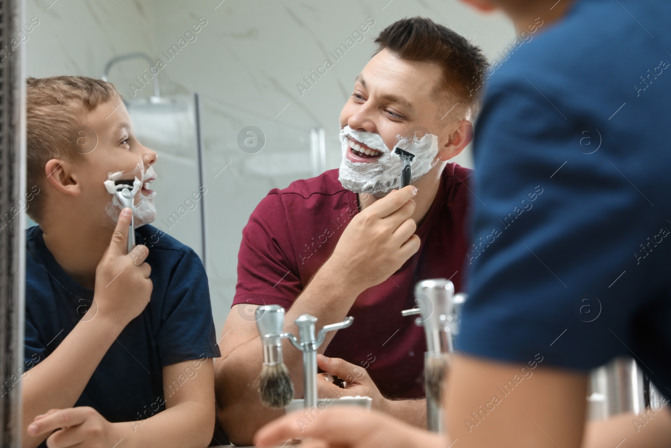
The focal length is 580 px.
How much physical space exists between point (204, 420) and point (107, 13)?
782 mm

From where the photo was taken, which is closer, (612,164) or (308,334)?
(612,164)

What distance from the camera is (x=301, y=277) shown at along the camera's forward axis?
2.23 feet

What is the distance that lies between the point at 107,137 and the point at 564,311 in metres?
0.61

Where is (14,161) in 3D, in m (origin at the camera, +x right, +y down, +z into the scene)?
(-0.29, -0.06, 0.52)

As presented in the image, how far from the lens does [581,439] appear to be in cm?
25

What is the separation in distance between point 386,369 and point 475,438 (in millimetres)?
391

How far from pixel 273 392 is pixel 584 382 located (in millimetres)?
394

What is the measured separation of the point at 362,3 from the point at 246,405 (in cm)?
48

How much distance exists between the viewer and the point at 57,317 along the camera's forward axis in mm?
667

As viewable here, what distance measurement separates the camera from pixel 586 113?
0.75 feet

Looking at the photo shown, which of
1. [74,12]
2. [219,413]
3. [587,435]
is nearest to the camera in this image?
[587,435]

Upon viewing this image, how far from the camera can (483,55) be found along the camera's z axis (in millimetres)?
643

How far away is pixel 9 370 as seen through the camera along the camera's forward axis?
0.52 meters

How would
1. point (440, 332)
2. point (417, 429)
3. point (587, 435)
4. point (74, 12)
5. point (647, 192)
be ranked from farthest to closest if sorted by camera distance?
point (74, 12), point (440, 332), point (587, 435), point (417, 429), point (647, 192)

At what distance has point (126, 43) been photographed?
3.13 ft

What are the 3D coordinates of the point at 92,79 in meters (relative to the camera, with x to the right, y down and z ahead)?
(-0.30, -0.18, 0.72)

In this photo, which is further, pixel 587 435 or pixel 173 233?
pixel 173 233

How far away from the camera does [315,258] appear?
2.26 ft

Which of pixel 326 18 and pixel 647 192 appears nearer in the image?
pixel 647 192

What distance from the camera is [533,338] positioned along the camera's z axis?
0.73 feet

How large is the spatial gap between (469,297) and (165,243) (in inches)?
21.4

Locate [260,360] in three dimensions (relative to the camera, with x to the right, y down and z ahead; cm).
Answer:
(-8, 14, 61)
